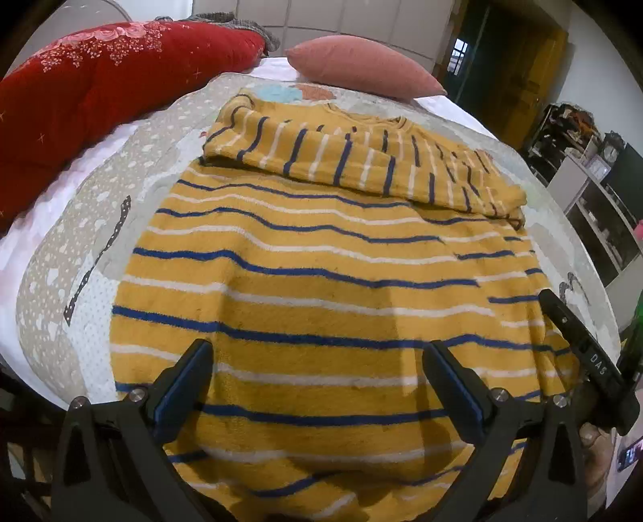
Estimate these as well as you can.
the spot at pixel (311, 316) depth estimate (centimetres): 12
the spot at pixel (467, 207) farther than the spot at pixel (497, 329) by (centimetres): 7
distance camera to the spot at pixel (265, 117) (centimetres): 20
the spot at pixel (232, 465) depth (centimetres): 7
